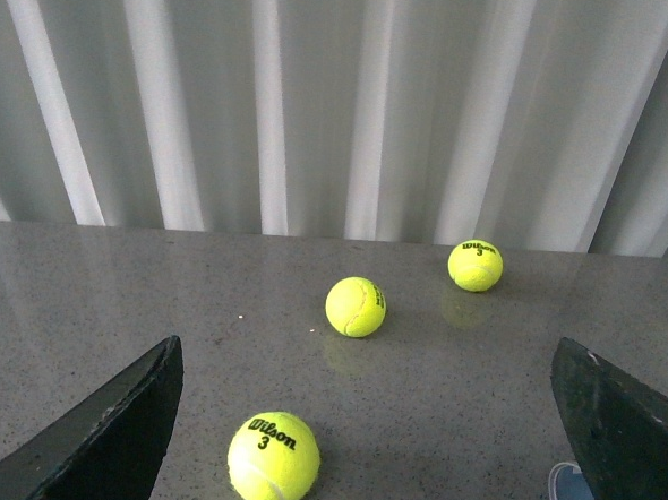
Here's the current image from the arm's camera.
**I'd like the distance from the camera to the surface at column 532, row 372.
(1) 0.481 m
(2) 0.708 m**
1

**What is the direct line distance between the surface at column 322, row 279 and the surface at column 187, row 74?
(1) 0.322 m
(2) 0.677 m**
1

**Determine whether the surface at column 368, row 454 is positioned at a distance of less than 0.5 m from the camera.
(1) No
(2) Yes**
2

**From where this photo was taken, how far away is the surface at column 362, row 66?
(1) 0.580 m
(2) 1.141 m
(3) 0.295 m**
1

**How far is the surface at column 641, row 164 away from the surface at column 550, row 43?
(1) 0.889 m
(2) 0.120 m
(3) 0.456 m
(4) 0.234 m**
4

